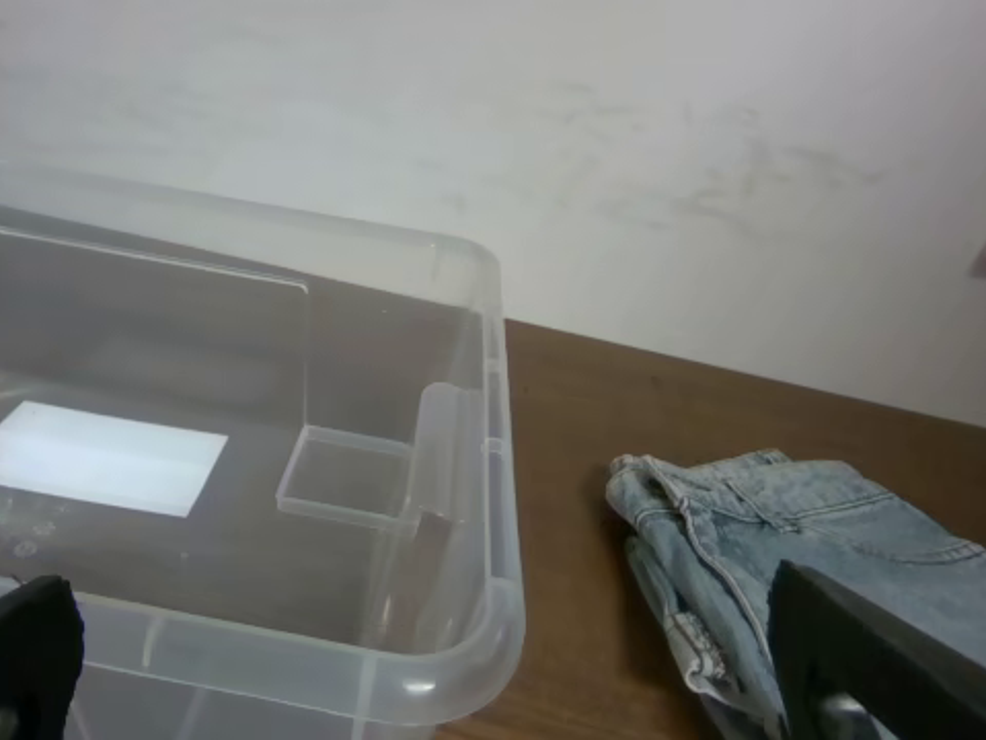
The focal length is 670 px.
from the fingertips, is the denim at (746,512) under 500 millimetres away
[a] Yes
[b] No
a
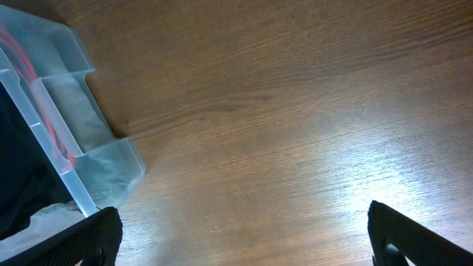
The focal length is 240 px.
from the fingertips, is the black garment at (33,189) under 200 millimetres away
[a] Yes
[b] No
b
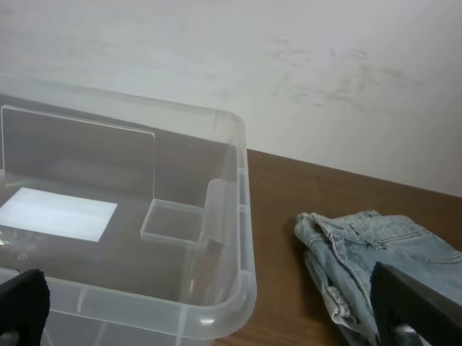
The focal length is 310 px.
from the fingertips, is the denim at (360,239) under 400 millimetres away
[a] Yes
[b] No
a
